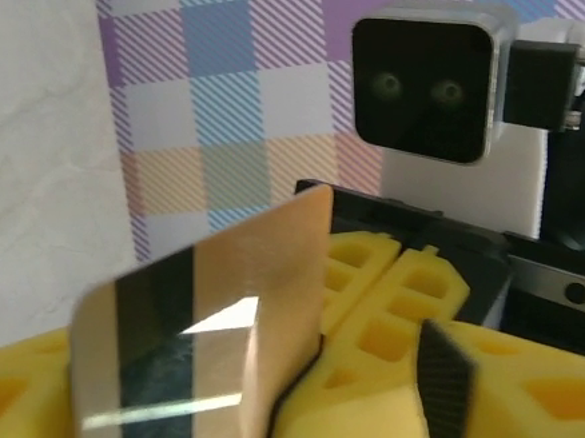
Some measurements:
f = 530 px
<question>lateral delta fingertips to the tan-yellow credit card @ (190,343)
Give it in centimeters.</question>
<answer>left 1</answer>
